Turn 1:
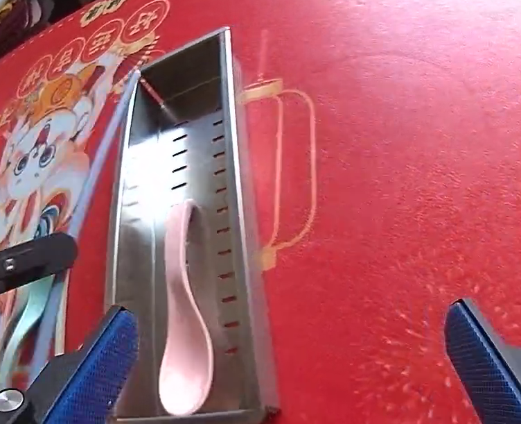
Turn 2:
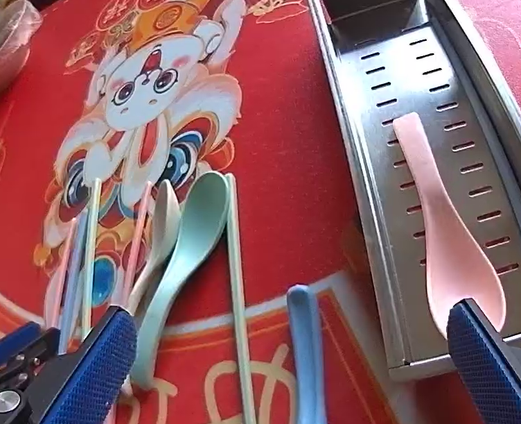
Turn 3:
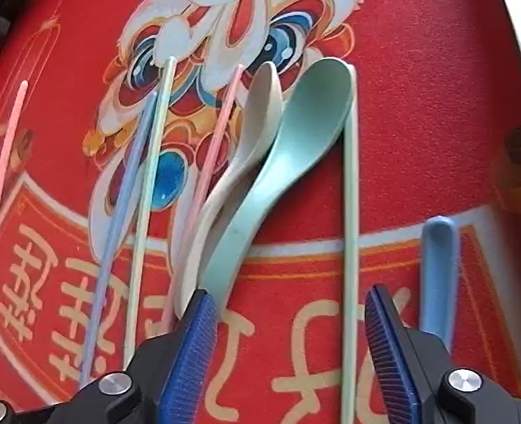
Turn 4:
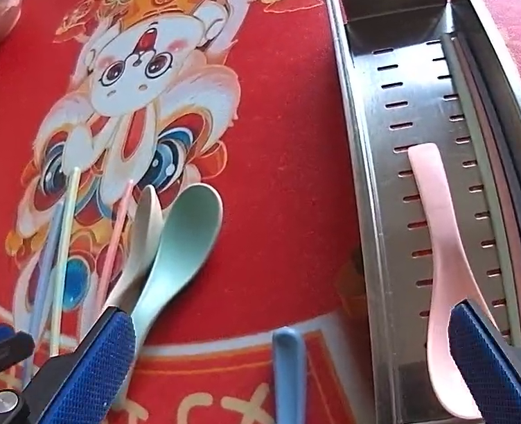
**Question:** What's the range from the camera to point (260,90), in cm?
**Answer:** approximately 29.1 cm

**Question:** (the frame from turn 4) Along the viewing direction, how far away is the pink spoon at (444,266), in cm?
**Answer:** approximately 18.7 cm

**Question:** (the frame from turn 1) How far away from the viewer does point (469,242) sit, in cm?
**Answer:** approximately 20.9 cm

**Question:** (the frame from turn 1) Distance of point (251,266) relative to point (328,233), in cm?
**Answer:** approximately 5.5 cm

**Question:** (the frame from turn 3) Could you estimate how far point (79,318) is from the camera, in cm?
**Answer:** approximately 26.6 cm

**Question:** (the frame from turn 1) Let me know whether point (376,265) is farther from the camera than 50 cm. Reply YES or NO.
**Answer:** NO

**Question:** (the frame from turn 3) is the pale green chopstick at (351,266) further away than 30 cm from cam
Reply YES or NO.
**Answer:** NO

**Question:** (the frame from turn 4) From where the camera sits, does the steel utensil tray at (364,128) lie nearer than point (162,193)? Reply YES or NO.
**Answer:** YES

